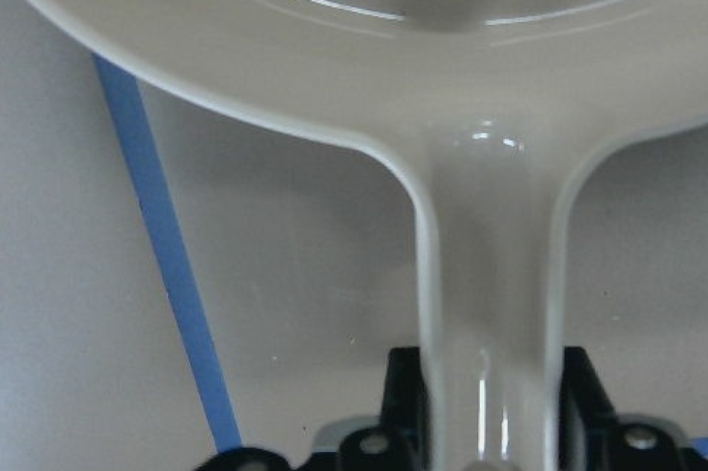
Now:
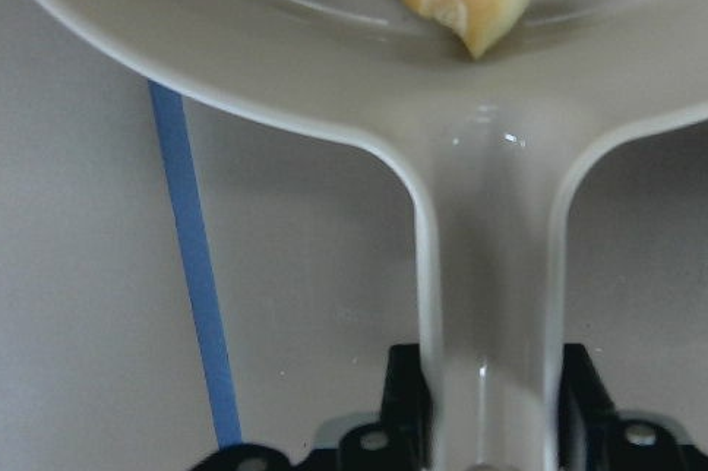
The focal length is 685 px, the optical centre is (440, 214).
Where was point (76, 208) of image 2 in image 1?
[25, 195]
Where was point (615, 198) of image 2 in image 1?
[636, 157]
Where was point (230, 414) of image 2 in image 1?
[221, 401]
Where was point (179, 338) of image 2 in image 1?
[158, 328]
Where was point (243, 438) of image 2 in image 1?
[238, 424]
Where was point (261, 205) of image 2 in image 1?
[236, 183]
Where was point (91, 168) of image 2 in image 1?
[36, 151]
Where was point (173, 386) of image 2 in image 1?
[157, 377]
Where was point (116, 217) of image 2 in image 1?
[72, 203]
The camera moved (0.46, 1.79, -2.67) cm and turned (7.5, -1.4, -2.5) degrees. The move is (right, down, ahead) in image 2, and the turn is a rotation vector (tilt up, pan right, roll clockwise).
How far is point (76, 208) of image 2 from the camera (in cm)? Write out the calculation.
Match in image 1: (25, 195)
Lens distortion: small
Without the rotation = (25, 195) rotated by (-7.5, 1.4, 2.5) degrees = (46, 267)
Disparity in y = 267 - 208 = 59 px
Pixels from centre = 267 - 214 = 53 px
Depth = (focal length * move down - pixels from centre * move ahead) / disparity = (685 * 1.79 - 53 * (-2.67)) / 59 = (1226.15 - (-141.51)) / 59 = 1367.66 / 59 = 23.2 cm
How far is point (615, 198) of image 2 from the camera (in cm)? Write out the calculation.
Match in image 1: (636, 157)
Lens distortion: small
Without the rotation = (636, 157) rotated by (-7.5, 1.4, 2.5) degrees = (654, 256)
Disparity in y = 256 - 198 = 58 px
Pixels from centre = 256 - 214 = 42 px
Depth = (focal length * move down - pixels from centre * move ahead) / disparity = (685 * 1.79 - 42 * (-2.67)) / 58 = (1226.15 - (-112.14)) / 58 = 1338.29 / 58 = 23.1 cm
